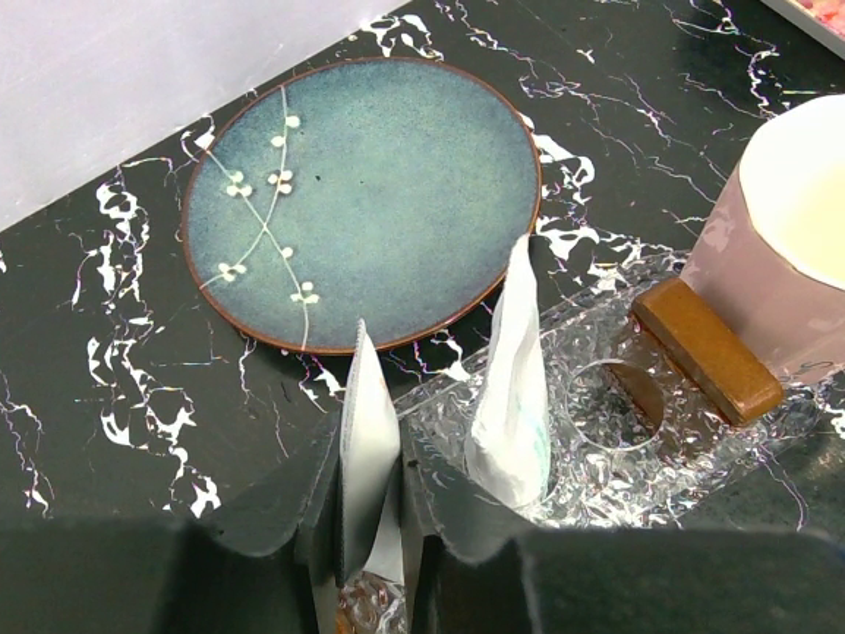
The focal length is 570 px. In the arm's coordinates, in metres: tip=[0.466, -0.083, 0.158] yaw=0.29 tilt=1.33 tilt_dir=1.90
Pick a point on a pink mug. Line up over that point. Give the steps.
Pink mug: at (765, 264)
Where the gripper would land: (371, 430)
Gap right in the image ~ 0.125 m
Gap up in the image ~ 0.061 m
Image right, in the arm's axes = (cos(yaw), sin(yaw)) = (cos(0.29), sin(0.29)) = (0.958, 0.286)
Image up, in the arm's axes = (-sin(yaw), cos(yaw)) = (-0.286, 0.958)
Move = gap right * image right + gap up * image up = 0.125 * (0.958, 0.286) + 0.061 * (-0.286, 0.958) = (0.102, 0.094) m
New position = tip + move = (0.466, -0.083) + (0.102, 0.094) = (0.568, 0.011) m
Distance to move = sqrt(0.102**2 + 0.094**2) = 0.139 m
Already lined up (within 0.02 m)? 0.139 >= 0.02, so no
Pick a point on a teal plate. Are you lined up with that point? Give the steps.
Teal plate: at (371, 191)
Where the gripper would land: (371, 430)
Gap right in the image ~ -0.026 m
Gap up in the image ~ 0.199 m
Image right, in the arm's axes = (cos(yaw), sin(yaw)) = (cos(0.29), sin(0.29)) = (0.958, 0.286)
Image up, in the arm's axes = (-sin(yaw), cos(yaw)) = (-0.286, 0.958)
Move = gap right * image right + gap up * image up = -0.026 * (0.958, 0.286) + 0.199 * (-0.286, 0.958) = (-0.082, 0.183) m
New position = tip + move = (0.466, -0.083) + (-0.082, 0.183) = (0.384, 0.100) m
Distance to move = sqrt((-0.082)**2 + 0.183**2) = 0.201 m
Lined up (within 0.02 m)? 0.201 >= 0.02, so no
